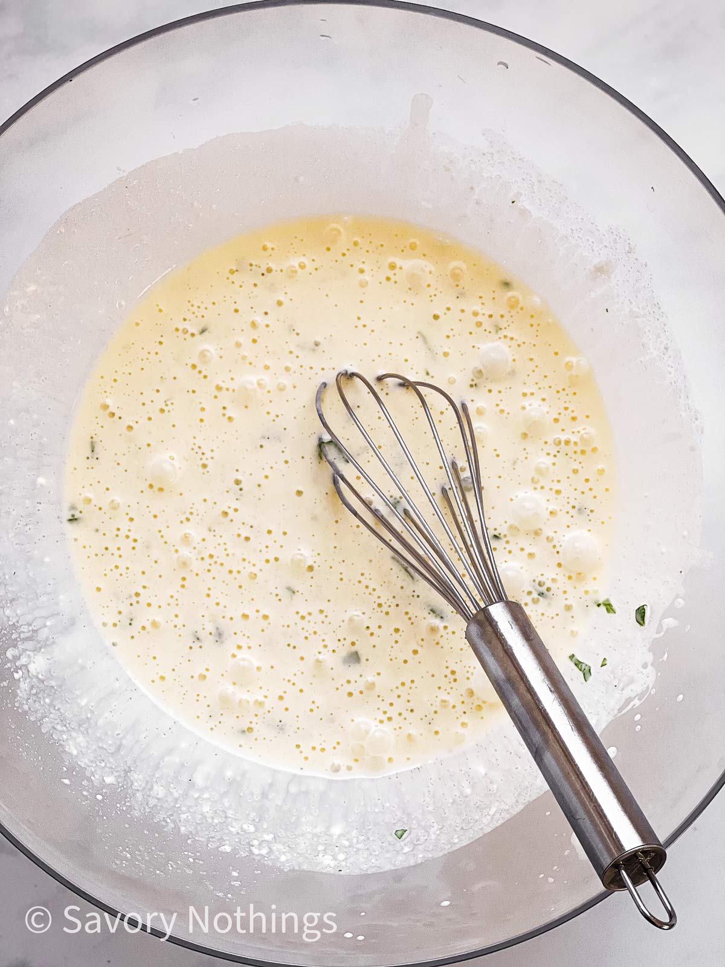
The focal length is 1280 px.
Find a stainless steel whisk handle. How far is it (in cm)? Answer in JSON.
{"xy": [570, 754], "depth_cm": 37.0}
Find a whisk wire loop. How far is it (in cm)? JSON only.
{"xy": [411, 520], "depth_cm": 44.9}
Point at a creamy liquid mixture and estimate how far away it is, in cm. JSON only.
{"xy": [272, 515], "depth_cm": 48.0}
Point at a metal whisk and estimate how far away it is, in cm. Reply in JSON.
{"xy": [498, 634], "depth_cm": 39.4}
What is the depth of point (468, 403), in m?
0.487
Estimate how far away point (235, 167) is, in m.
0.485
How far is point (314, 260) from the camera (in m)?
0.497
